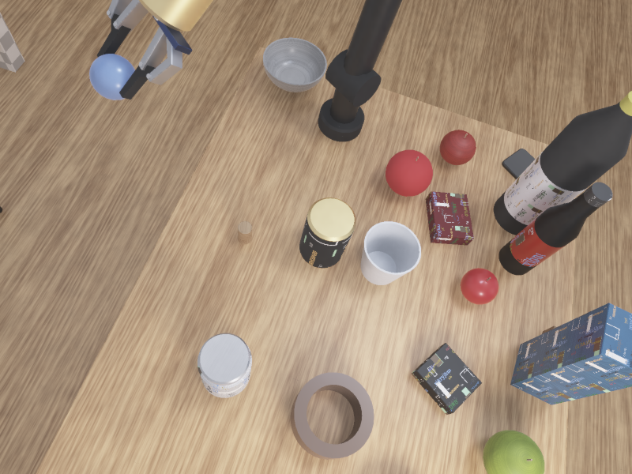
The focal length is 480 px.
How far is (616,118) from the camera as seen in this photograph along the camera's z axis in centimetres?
64.3

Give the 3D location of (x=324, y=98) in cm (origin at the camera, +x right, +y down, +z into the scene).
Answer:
(1.7, -27.7, 95.8)

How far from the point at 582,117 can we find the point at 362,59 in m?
0.336

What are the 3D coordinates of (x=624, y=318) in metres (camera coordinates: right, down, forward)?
(0.379, 0.100, 0.589)

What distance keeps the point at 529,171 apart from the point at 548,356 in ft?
0.976

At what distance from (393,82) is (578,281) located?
43.16 inches

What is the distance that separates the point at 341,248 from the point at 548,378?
34.6 centimetres

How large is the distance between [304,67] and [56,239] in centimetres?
105.7

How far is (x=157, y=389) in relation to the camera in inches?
26.45

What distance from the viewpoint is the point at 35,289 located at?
1.469m

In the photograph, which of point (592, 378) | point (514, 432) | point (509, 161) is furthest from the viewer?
point (509, 161)

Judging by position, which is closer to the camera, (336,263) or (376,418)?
(376,418)

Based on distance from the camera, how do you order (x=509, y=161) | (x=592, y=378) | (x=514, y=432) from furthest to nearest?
(x=509, y=161) > (x=514, y=432) > (x=592, y=378)

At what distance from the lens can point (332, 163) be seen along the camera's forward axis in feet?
2.919

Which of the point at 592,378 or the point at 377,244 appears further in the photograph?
the point at 377,244

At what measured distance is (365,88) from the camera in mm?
799

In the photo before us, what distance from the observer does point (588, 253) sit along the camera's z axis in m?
1.835

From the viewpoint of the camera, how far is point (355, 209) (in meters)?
0.852

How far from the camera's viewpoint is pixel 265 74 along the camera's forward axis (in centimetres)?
96.2

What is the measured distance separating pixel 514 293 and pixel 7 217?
1.539m

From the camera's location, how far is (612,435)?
1533 mm

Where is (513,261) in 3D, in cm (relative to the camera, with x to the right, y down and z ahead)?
(33.6, 4.1, 81.4)

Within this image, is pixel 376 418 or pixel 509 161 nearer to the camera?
pixel 376 418
